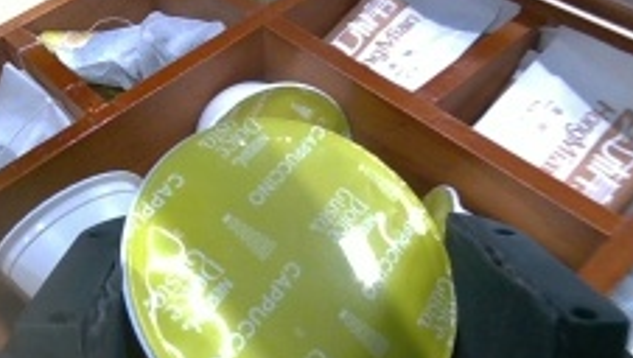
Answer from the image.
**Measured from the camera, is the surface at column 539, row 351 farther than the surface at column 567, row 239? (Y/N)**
N

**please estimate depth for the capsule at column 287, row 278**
3 in

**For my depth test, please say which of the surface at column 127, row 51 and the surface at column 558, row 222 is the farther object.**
the surface at column 127, row 51

